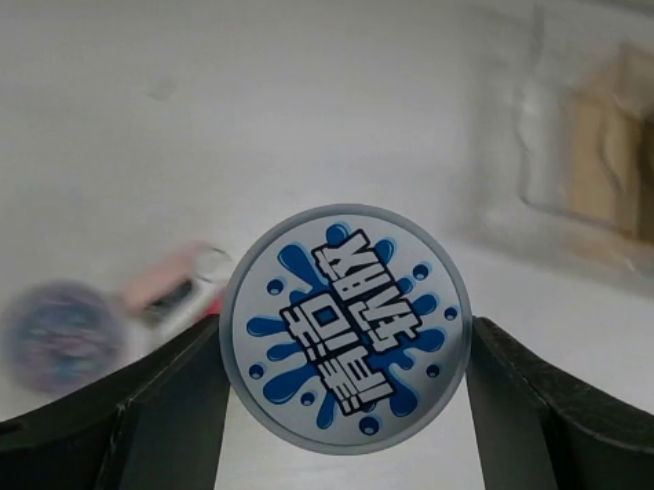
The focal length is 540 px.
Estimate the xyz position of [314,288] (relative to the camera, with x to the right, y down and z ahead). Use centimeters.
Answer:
(-0.3, 1.1, 13.0)

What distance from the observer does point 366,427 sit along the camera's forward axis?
0.129 meters

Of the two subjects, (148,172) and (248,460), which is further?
(148,172)

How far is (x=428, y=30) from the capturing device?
434 millimetres

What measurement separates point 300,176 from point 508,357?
284 mm

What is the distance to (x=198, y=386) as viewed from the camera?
4.60 inches

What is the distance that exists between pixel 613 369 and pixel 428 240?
1.182 feet

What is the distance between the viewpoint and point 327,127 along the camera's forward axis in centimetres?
38.9

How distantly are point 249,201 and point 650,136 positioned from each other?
1.149 feet

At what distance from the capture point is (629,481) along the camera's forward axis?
51 millimetres

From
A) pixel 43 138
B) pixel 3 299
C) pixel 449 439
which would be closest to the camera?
pixel 3 299

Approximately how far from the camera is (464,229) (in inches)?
15.80

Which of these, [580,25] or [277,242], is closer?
[277,242]

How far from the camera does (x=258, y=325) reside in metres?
0.130

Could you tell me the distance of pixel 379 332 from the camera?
130mm

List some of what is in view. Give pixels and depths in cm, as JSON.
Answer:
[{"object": "short blue-grey roll", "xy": [347, 328], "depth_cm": 13.0}, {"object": "organiser tray", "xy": [629, 158], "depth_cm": 45.6}, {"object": "purplish-grey pot", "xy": [61, 335], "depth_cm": 27.4}]

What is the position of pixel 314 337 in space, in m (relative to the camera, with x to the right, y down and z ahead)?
(-0.003, 0.022, 0.130)

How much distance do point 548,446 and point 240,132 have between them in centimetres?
32.6
